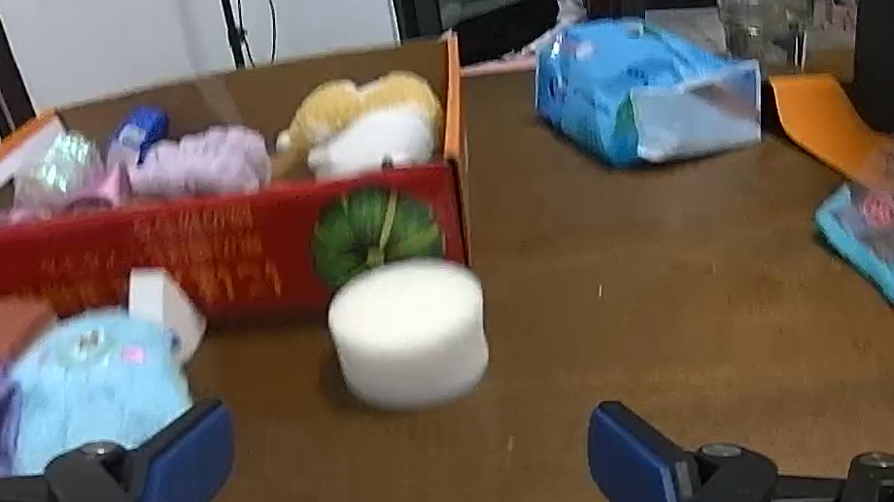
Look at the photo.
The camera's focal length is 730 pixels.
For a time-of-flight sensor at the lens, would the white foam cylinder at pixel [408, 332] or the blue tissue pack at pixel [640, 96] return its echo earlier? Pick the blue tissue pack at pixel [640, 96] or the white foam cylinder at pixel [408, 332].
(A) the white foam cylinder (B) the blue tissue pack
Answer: A
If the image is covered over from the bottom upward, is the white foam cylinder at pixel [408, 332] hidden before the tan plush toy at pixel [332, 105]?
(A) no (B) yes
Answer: B
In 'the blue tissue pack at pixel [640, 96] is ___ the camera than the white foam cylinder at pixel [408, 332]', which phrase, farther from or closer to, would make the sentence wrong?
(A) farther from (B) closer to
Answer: B
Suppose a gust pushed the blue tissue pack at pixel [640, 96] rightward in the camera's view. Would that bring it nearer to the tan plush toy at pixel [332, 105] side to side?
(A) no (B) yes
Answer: A
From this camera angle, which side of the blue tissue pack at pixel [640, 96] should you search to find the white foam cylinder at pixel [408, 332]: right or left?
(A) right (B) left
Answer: B
